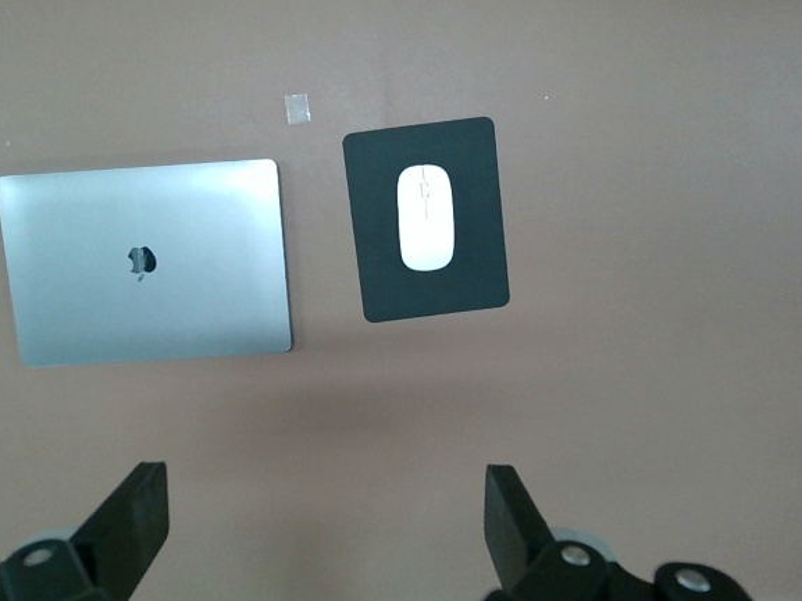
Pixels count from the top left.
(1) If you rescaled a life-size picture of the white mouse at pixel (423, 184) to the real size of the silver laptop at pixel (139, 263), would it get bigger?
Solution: yes
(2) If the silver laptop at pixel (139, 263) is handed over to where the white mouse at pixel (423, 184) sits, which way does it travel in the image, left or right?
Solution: right
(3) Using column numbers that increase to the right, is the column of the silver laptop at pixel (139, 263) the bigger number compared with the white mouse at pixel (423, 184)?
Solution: no
